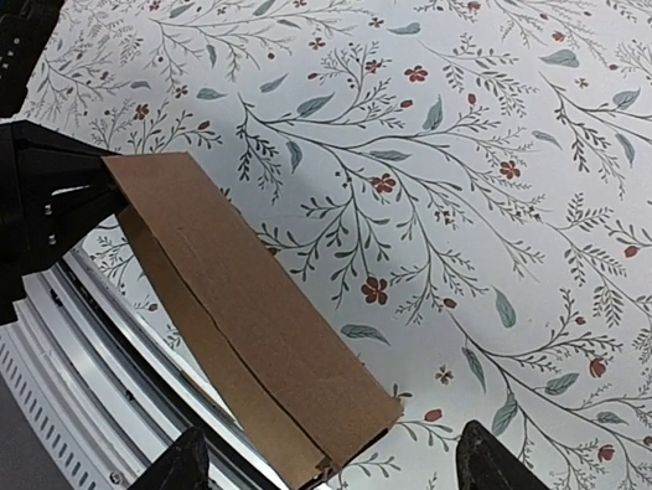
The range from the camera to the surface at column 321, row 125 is 31.1 centimeters.
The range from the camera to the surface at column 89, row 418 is 29.4 centimeters.
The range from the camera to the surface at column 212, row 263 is 17.8 centimeters.
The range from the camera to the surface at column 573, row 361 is 22.5 centimeters.
